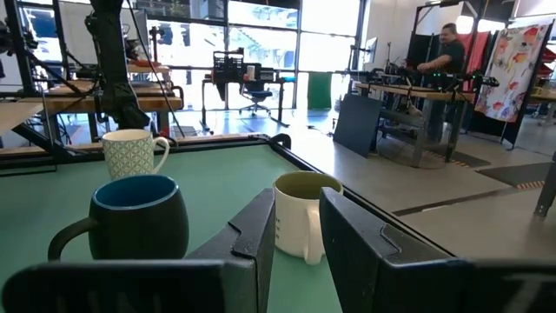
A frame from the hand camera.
Operator: From the gripper's perspective, how far above or below its aim is the blue mug at column 135, row 224?
Robot: 9.0cm down
Operator: How long is a straight line from the fingertips to the white mug at column 298, row 185?
Robot: 30.6cm
Operator: Is the blue mug at column 135, row 224 leftward or rightward of the gripper?
Robot: Left
Operator: Along the approach axis only, how far from the fingertips to the blue mug at column 135, row 224?
Robot: 12.0cm
